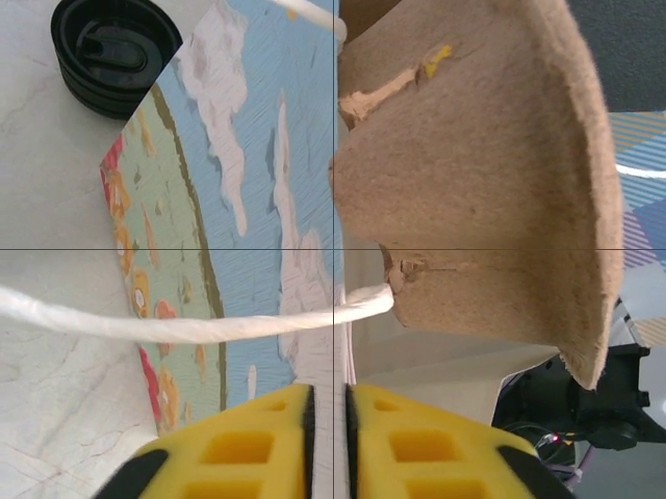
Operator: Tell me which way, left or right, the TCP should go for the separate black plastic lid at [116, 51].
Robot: Left
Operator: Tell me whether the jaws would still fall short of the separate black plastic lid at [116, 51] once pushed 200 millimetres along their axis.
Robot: Yes
